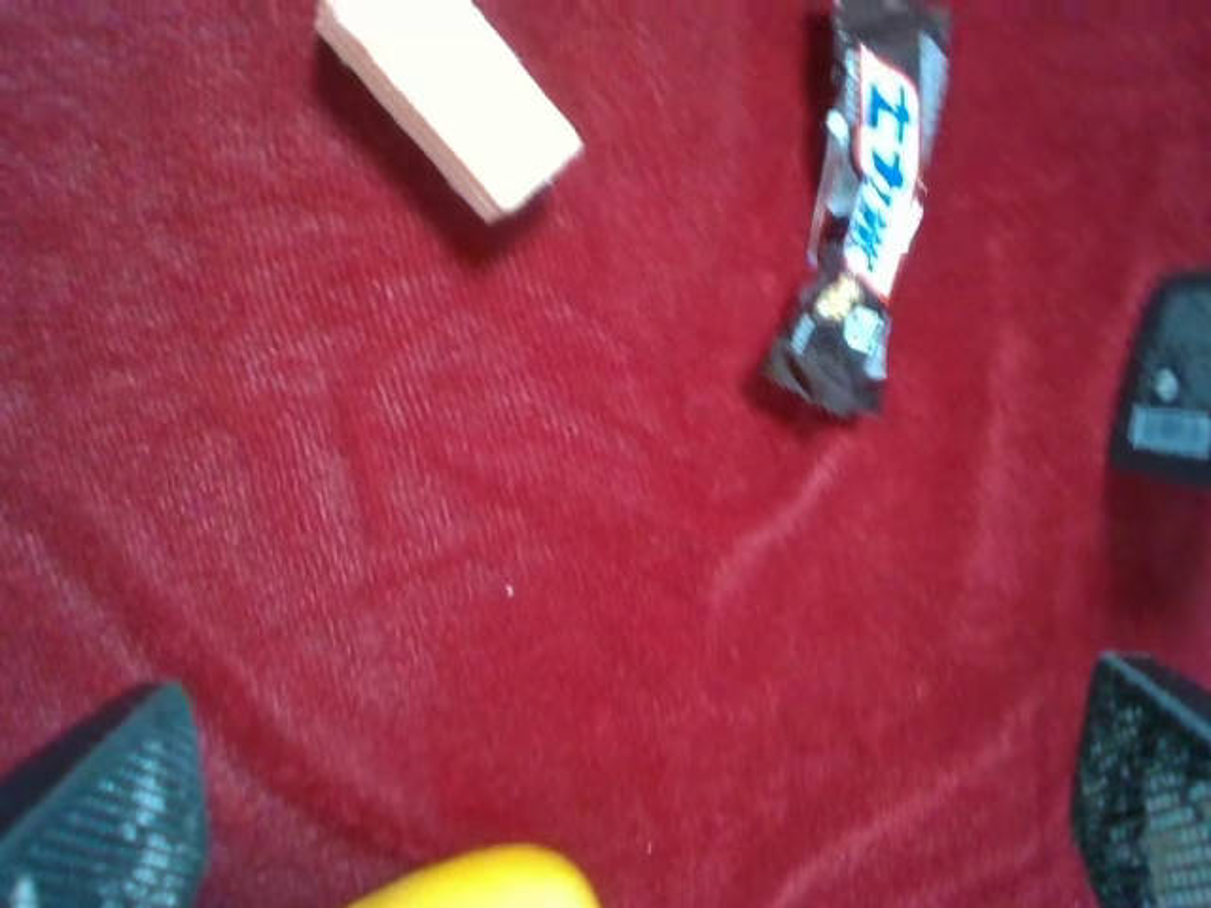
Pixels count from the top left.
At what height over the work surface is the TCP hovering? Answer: I'd estimate 20.9cm.
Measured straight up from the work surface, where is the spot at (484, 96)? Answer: Its height is 3.5cm.
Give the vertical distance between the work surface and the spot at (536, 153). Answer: It's 3.5cm up.
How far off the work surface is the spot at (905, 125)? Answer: Its height is 2.7cm.
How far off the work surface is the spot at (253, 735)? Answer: Its height is 0.0cm.
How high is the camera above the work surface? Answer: The camera is at 32.0cm.
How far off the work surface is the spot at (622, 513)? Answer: It's 0.0cm up.
